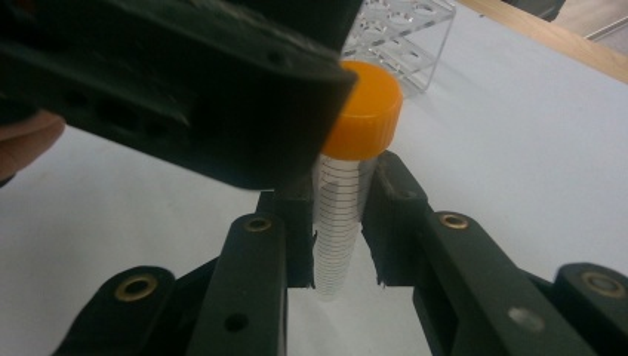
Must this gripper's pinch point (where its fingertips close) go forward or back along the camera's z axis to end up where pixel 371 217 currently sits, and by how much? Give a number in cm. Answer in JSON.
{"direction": "back", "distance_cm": 2.2}

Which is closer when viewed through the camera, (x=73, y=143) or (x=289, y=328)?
(x=289, y=328)

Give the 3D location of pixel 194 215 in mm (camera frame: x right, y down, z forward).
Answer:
(-75, 24, 203)

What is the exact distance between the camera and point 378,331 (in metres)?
0.165

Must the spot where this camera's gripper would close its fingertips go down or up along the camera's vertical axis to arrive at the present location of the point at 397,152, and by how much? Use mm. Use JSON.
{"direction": "up", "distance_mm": 26}

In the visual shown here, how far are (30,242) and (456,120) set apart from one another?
30.7cm

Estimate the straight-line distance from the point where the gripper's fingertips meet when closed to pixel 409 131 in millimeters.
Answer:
162

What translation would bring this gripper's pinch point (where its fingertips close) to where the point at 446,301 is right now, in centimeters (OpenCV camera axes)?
(1.9, 1.9, -4.6)

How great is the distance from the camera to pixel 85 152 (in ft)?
0.762

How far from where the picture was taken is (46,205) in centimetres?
20.5

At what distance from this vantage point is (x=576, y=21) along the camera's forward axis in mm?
1802

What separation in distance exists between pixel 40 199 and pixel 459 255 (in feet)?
0.825

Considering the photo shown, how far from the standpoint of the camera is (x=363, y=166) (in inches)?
3.04

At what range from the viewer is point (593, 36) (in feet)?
5.614

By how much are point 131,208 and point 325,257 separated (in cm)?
15.4

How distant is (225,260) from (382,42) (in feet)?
0.625

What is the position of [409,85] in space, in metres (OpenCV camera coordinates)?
(0.085, -0.082, 0.286)

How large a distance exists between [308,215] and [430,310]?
0.035m

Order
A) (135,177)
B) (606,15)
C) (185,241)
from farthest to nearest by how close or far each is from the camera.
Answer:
(606,15) → (135,177) → (185,241)

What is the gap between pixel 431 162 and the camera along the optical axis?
0.770 ft

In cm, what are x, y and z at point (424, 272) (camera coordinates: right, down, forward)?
(2.6, 2.2, 7.6)

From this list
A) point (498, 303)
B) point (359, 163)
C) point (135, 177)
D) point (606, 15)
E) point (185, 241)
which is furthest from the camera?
point (606, 15)

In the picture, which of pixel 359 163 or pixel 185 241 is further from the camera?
pixel 185 241

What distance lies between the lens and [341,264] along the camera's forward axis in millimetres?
117

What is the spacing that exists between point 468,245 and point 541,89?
0.985 ft

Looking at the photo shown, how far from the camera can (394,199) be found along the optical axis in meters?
0.076

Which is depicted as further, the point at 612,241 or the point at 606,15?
the point at 606,15
